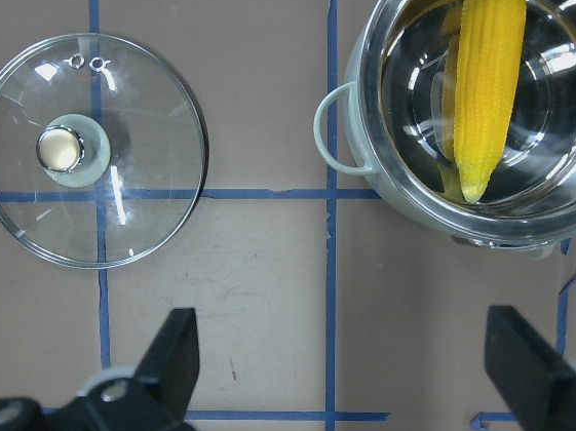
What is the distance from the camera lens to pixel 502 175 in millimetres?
435

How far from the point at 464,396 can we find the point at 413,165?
0.254m

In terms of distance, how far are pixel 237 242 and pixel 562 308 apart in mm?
342

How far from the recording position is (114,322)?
20.36 inches

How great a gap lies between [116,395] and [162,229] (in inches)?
16.40

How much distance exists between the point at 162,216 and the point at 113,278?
8.5 centimetres

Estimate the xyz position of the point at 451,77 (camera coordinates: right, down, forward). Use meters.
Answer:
(0.151, -0.128, 0.435)

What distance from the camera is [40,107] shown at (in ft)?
1.636

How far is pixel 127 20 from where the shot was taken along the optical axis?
485mm

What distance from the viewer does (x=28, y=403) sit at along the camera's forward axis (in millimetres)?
99

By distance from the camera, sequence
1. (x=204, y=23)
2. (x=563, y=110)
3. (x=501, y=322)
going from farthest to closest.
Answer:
(x=204, y=23), (x=563, y=110), (x=501, y=322)

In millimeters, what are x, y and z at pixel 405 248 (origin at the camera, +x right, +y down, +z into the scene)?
(120, 34, 490)

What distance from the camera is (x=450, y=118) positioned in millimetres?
437

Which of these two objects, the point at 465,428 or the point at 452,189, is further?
the point at 465,428

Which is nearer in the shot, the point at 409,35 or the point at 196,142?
the point at 409,35

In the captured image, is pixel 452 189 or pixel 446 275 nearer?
pixel 452 189

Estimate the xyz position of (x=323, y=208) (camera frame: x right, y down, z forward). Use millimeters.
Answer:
(37, -7, 491)

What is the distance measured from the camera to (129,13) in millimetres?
484

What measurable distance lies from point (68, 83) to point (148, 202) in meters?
0.145

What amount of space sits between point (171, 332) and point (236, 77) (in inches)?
15.56

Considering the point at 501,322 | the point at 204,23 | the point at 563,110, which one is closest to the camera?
the point at 501,322

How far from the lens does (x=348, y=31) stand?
0.472 meters

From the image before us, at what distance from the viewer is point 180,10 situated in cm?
48.0
